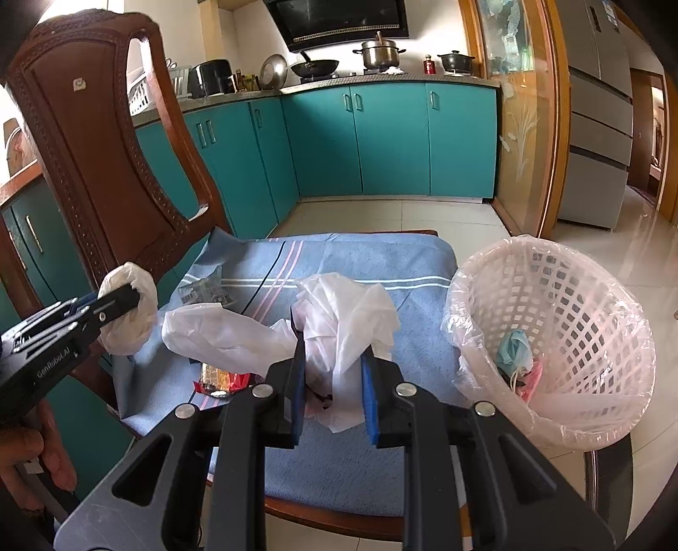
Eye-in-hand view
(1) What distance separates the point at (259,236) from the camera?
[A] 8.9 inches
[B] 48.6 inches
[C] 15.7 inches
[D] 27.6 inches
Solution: [B] 48.6 inches
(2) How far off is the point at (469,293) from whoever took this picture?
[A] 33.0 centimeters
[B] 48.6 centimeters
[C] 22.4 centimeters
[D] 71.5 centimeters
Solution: [C] 22.4 centimeters
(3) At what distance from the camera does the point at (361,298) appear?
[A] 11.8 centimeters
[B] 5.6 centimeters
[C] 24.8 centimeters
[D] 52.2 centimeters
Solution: [A] 11.8 centimeters
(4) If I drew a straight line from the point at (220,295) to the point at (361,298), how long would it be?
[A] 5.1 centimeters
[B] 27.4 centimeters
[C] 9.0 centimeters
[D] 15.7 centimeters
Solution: [B] 27.4 centimeters
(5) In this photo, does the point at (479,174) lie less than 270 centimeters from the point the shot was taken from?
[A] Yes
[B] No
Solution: [A] Yes
